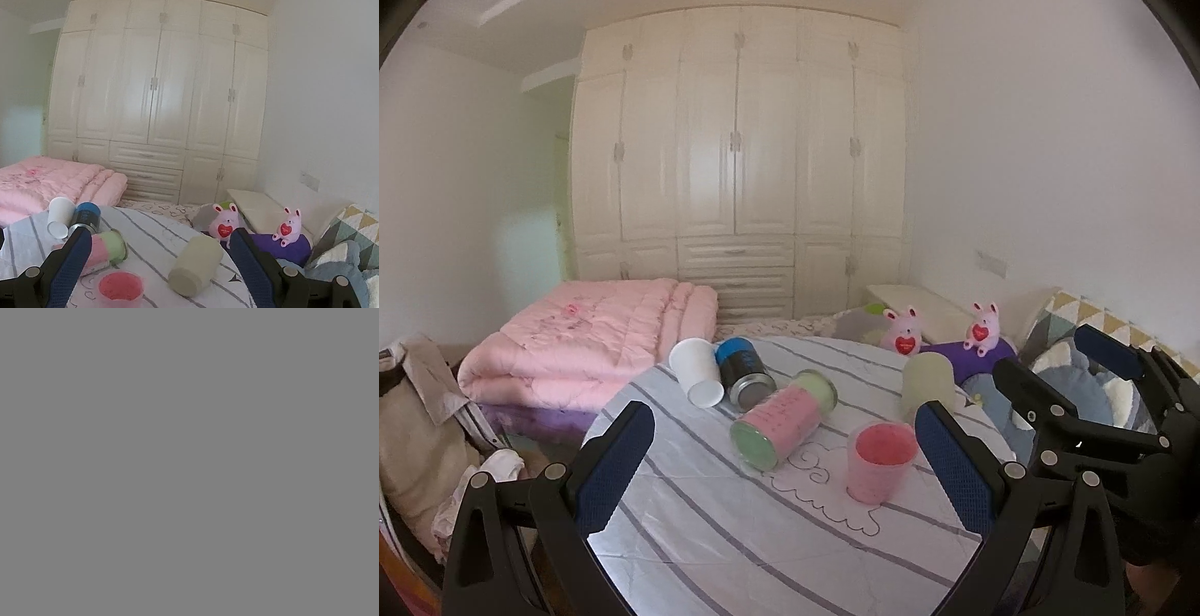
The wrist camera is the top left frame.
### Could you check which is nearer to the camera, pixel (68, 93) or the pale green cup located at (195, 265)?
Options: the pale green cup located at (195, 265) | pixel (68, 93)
the pale green cup located at (195, 265)

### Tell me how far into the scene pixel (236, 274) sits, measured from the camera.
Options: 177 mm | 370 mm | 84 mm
370 mm

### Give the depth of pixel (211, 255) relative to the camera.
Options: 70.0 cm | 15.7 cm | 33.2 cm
33.2 cm

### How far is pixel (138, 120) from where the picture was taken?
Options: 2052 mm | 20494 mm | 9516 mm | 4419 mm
2052 mm

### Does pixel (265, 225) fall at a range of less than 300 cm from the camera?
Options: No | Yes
Yes

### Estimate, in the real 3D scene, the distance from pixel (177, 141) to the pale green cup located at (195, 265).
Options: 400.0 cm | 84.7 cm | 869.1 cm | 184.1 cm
184.1 cm

